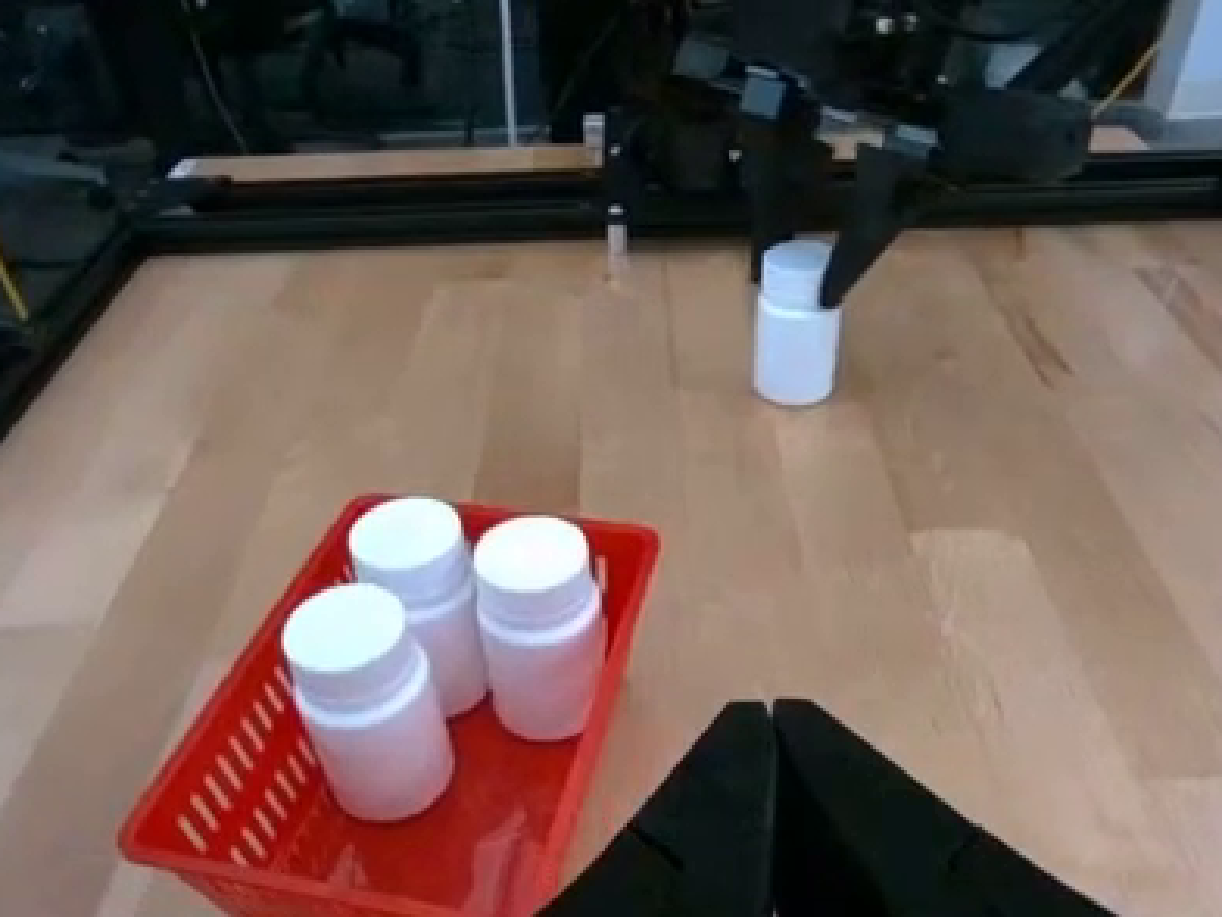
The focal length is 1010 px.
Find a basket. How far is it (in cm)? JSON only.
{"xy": [416, 868], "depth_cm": 31.6}
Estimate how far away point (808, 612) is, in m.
0.399
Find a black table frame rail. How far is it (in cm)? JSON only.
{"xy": [191, 216], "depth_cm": 67.2}
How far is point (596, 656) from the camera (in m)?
0.335
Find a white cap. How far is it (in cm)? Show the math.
Position in the image: (406, 541)
Opposite edges: (358, 568), (461, 534)
Size in pixels = sqrt((461 - 358)^2 + (568 - 534)^2) = 108 px
True size ≈ 3.4 cm
Depth = focal length * true size / size in pixels = 1010 * 3.4 / 108 = 31.8 cm
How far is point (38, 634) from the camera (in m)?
0.400
